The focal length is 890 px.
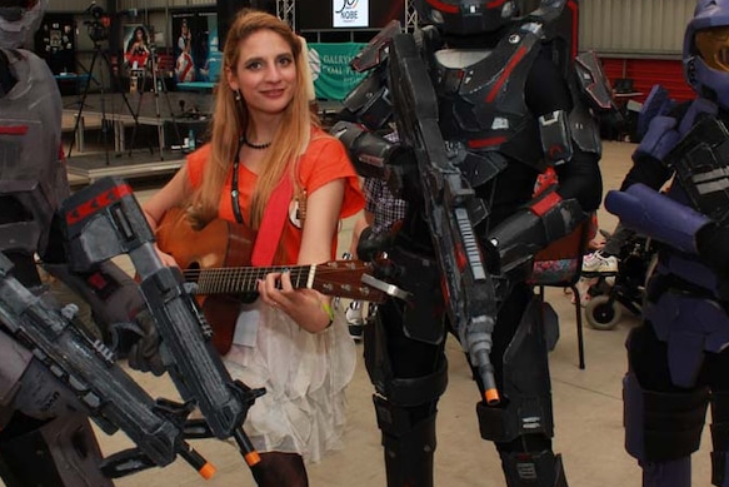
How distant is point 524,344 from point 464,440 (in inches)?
62.6

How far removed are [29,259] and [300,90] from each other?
0.87 metres

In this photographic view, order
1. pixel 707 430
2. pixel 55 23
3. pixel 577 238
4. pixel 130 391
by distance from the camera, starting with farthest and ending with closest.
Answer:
pixel 55 23 → pixel 707 430 → pixel 577 238 → pixel 130 391

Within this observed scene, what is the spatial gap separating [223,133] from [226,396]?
3.19ft

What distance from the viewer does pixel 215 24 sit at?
55.6 feet

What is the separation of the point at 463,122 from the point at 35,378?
133 cm

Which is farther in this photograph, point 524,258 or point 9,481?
point 524,258

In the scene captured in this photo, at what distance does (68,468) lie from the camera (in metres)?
1.93

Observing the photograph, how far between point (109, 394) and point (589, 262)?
403 centimetres

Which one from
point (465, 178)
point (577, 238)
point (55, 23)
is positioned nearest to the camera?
point (465, 178)

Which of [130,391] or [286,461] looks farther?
[286,461]

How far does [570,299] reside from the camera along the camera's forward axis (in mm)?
6006

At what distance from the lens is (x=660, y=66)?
13484 millimetres

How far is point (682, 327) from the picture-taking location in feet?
8.20

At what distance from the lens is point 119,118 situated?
12.1m

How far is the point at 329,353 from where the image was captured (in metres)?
2.44

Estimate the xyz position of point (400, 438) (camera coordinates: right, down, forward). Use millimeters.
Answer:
(110, 594, 2728)

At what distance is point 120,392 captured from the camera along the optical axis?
1.66 m

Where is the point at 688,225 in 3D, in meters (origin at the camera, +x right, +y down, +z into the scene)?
(0.85, -0.05, 2.36)

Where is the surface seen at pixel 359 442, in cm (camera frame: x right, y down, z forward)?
(-2, 86, 389)

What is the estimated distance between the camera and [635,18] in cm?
1356

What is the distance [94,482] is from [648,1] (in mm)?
13022

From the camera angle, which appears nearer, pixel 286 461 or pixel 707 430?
pixel 286 461
